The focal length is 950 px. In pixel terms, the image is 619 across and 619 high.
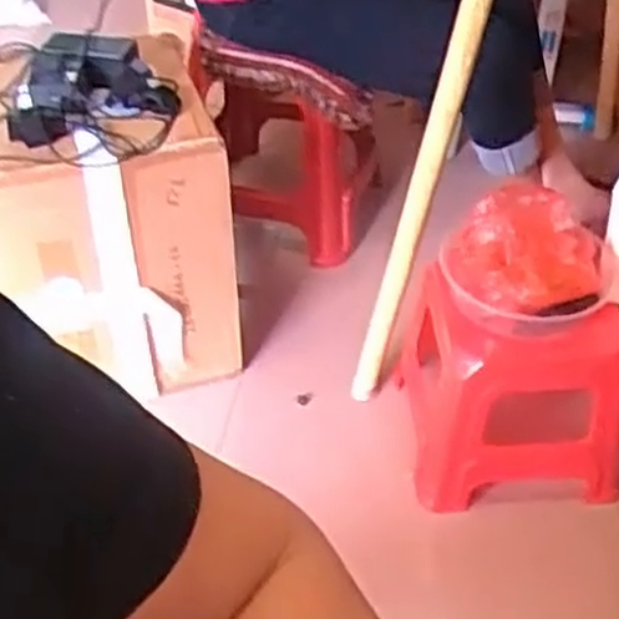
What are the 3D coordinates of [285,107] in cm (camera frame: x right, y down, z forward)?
(-4.6, -39.8, 189.2)

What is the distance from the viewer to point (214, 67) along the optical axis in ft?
5.183

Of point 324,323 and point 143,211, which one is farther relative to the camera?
point 324,323

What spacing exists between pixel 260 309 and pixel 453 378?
22.36 inches

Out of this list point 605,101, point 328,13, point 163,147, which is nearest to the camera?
point 163,147

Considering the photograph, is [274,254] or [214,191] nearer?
[214,191]

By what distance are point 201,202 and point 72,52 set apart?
30.6 cm

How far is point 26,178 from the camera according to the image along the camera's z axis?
4.172 ft

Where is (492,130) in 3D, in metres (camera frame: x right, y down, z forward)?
(0.292, -0.286, 1.518)

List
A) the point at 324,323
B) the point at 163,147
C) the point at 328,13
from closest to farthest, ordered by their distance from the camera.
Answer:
the point at 163,147 < the point at 328,13 < the point at 324,323

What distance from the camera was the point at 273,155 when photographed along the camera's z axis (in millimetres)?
1929

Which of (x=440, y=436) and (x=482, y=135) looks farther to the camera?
(x=482, y=135)

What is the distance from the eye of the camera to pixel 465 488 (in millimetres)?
1322

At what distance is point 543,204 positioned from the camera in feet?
4.121

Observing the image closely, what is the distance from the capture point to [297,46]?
4.822 ft

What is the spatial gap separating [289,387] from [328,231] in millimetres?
349

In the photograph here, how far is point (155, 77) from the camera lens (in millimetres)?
1352

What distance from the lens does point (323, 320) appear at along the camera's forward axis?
1.594 meters

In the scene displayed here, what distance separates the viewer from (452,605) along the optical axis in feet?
5.008

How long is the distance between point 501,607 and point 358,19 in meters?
0.942

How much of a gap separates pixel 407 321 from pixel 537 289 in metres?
0.270

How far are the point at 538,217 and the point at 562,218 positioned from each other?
0.101ft

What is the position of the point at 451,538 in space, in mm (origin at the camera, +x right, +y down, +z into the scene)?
(230, 372, 1539)
